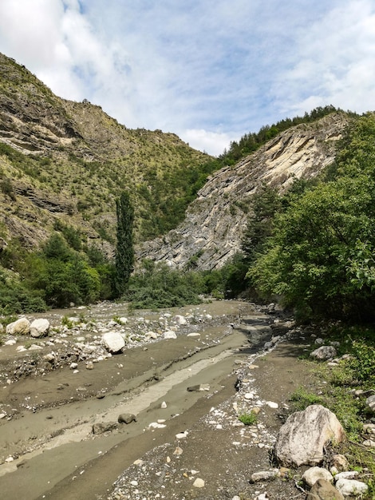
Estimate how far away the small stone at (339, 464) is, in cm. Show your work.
Edge pixels: (339, 454), (339, 472)
Actual size ≈ 27.4 cm
Apparent size = 472 - 454 = 18 px
Focal length ≈ 300 px
Distance from the camera = focal length · actual size / apparent size = 300 · 27.4 / 18 = 456.7 cm
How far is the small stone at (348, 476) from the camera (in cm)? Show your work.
Edge pixels: (334, 476), (358, 474)
Actual size ≈ 35.4 cm
Apparent size = √((358 - 334)² + (476 - 474)²) = 24 px
Distance from the camera = focal length · actual size / apparent size = 300 · 35.4 / 24 = 442.5 cm
